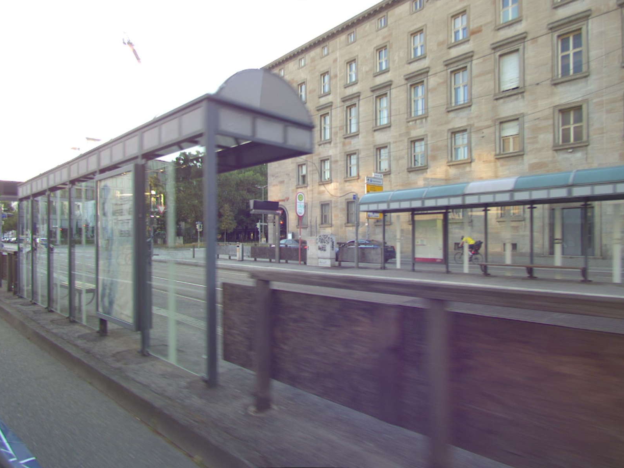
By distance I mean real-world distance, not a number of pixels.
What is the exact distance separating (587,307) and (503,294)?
1692mm

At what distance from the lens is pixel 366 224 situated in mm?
33856

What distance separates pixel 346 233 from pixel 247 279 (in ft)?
71.8

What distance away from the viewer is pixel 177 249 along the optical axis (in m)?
3.91

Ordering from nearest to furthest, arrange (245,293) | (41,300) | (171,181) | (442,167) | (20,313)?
(171,181) → (20,313) → (41,300) → (245,293) → (442,167)

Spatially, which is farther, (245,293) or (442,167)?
(442,167)

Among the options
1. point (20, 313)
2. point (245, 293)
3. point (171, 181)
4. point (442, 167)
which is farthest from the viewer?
point (442, 167)

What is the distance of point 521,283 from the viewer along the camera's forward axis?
435 inches

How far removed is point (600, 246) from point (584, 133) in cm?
628

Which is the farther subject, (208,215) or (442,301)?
(442,301)

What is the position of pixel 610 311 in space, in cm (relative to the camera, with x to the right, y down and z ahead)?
(589, 148, 783)

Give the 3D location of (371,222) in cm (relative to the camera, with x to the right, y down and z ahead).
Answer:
(507, -98, 3344)

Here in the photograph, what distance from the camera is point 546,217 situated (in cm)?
2384

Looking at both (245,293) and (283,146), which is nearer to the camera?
(283,146)

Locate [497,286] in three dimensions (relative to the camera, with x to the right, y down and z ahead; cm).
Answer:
(495, 136, 1047)

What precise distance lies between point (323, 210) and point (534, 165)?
18.7m

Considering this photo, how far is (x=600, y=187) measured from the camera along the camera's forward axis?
31.4ft

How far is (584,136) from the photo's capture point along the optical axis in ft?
73.7

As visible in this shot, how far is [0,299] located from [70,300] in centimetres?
164

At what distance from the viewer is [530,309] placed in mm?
8183

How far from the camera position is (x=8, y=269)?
9726mm

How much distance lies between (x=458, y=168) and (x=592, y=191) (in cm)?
1891

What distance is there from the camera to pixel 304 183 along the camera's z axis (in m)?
40.7
